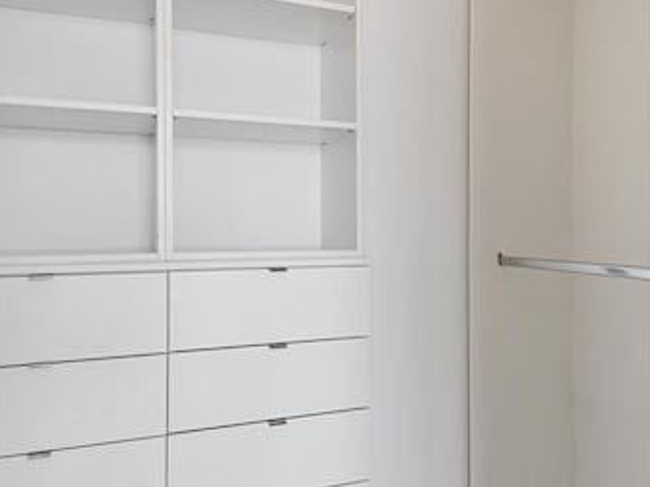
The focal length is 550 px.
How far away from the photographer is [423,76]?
183 centimetres

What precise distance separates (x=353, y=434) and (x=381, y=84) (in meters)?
1.13

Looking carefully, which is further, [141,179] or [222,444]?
[141,179]

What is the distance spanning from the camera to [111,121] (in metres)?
1.66

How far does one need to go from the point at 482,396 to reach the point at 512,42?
125 cm

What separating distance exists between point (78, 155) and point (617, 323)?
1883 millimetres

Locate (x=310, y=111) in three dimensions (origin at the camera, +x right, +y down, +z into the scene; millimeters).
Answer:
(-47, -493, 2030)

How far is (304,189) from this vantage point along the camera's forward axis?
6.68ft

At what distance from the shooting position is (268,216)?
200 centimetres

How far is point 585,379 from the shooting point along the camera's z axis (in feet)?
6.37

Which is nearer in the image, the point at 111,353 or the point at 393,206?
the point at 111,353

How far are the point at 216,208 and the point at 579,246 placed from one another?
1.33 m

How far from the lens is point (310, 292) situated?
65.3 inches

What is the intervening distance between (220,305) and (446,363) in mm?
803

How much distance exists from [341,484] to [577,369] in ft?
3.17

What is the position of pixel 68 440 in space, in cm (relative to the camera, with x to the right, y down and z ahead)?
(-63, 49, 144)

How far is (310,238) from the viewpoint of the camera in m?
2.05

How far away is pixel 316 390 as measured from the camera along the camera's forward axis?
5.48 ft

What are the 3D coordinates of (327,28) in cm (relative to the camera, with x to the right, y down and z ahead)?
(2, -74, 185)

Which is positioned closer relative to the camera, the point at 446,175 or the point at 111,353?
the point at 111,353

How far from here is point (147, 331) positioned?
1500mm
